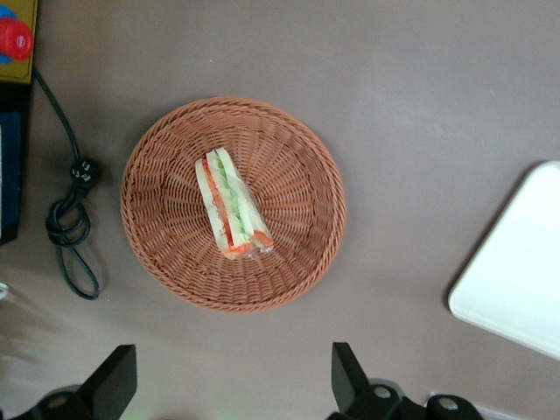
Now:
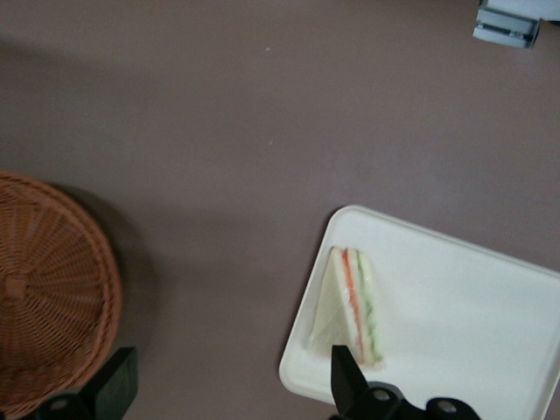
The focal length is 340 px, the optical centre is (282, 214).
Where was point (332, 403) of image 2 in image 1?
[483, 327]
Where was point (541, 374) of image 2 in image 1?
out of view
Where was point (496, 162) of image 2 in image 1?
out of view
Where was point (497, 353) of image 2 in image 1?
out of view
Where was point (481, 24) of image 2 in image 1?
out of view
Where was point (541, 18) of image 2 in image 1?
out of view
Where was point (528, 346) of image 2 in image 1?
out of view
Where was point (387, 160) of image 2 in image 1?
out of view
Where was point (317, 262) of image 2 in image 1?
[505, 210]
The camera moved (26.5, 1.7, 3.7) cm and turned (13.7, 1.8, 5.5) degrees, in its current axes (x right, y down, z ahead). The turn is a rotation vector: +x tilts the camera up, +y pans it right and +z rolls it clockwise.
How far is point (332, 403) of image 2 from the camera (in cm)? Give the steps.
Match in image 1: (483, 327)
Lens distortion: small
Without the rotation = (483, 327) rotated by (-13.7, -1.8, -5.5) degrees = (505, 401)
Shift in x = 505 - 332 = 173 px
Pixels from centre = 505 - 282 = 223 px
Depth = (focal length · move right - pixels from centre · move ahead) / shift = (340 · 26.5 - 223 · 3.7) / 173 = (9010 - 825.1) / 173 = 8184.9 / 173 = 47.3 cm
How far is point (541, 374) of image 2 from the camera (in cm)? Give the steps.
Match in image 1: out of view, so can't triangulate
Estimated depth ≈ 47.2 cm
